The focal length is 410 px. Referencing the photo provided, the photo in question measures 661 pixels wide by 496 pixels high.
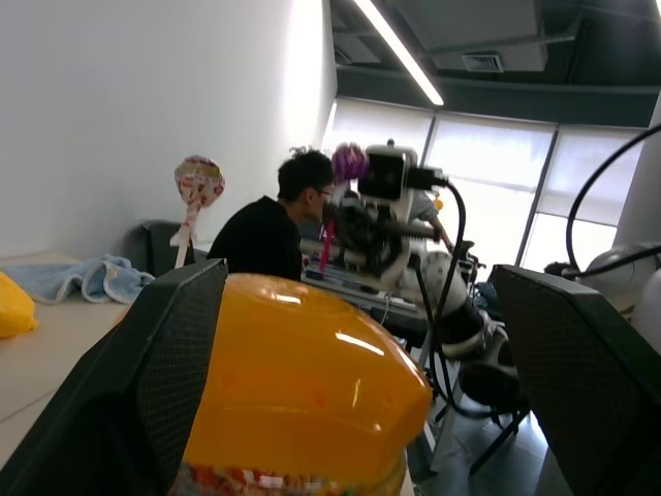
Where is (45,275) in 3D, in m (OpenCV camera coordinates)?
(-0.521, 0.046, 0.742)

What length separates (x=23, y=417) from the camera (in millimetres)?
390

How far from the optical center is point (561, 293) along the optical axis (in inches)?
2.97

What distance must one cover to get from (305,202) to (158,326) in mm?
1144

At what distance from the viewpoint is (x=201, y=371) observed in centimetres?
8.4

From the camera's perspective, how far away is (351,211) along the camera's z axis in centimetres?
35.4

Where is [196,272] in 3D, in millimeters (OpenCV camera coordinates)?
(-28, 5, 85)

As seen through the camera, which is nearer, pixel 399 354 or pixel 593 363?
pixel 593 363

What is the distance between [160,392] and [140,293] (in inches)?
0.70

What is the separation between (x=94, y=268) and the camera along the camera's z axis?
0.768 meters

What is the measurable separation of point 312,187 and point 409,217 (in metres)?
0.832

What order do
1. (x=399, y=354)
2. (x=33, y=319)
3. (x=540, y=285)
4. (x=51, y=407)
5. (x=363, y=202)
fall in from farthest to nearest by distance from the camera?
(x=33, y=319) → (x=363, y=202) → (x=399, y=354) → (x=540, y=285) → (x=51, y=407)

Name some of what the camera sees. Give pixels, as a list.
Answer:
- person (273, 222)

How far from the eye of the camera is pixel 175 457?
6.9 cm

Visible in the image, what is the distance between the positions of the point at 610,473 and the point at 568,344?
0.067ft

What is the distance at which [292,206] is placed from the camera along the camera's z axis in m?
1.209

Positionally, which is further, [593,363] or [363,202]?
[363,202]

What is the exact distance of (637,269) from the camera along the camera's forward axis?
0.341 m
